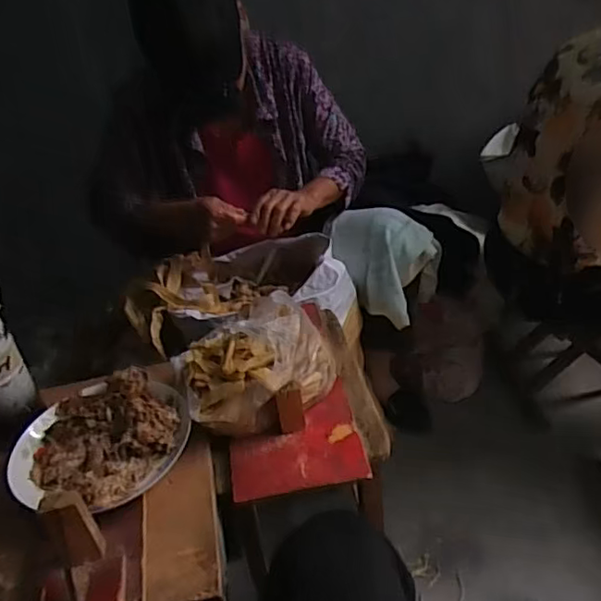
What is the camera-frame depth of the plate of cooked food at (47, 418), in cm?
72.4
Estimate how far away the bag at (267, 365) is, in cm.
79.5
